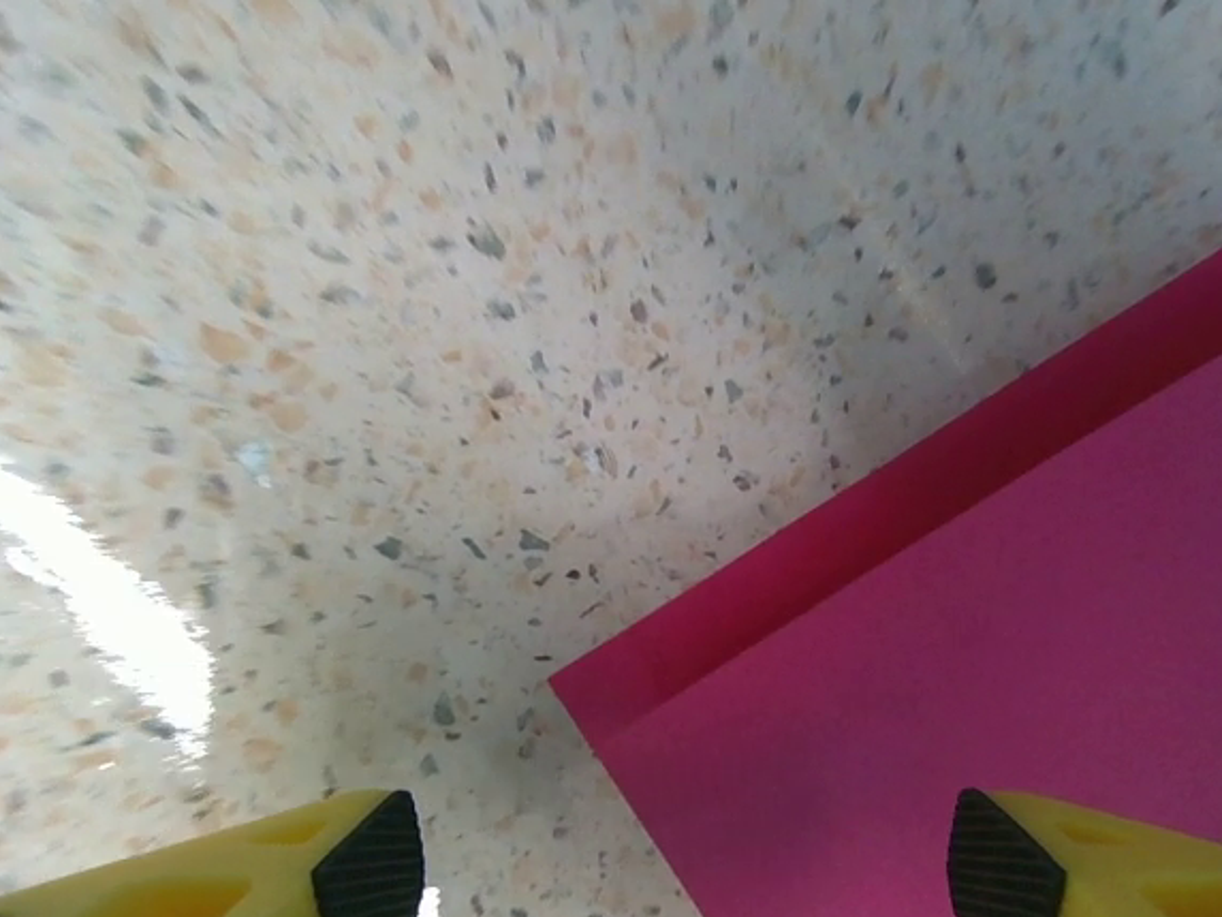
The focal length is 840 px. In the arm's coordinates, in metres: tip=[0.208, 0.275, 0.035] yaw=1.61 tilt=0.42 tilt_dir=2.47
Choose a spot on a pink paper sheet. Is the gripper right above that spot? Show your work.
Pink paper sheet: pixel (1124, 635)
Where the gripper would land: (644, 761)
Error right in the picture ≈ 0.075 m
Error up in the picture ≈ 0.011 m
Picture right, in the arm's axes = (cos(yaw), sin(yaw)) = (cos(1.61), sin(1.61)) = (-0.039, 0.999)
Picture up, in the arm's axes = (-sin(yaw), cos(yaw)) = (-0.999, -0.039)
Move = error right · picture right + error up · picture up = 0.075 · (-0.039, 0.999) + 0.011 · (-0.999, -0.039) = (-0.014, 0.074) m
Goal = tip + move = (0.208, 0.275) + (-0.014, 0.074) = (0.194, 0.349) m
Distance to move = √((-0.014)² + 0.074²) = 0.075 m
Lined up (within 0.02 m)? 0.075 ≥ 0.02, so no
